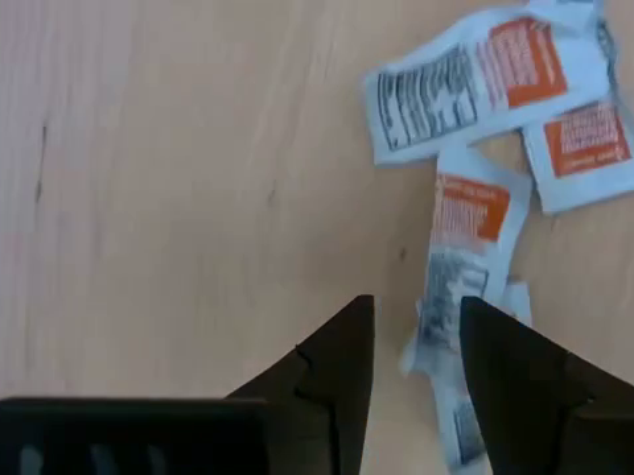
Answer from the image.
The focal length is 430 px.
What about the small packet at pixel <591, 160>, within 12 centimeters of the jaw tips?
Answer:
Yes.
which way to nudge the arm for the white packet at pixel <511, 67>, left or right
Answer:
Right.
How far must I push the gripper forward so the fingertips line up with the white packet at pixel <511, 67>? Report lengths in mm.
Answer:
20 millimeters.
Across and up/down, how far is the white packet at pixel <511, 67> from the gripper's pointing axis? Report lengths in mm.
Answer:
Right 27 millimeters, up 60 millimeters.
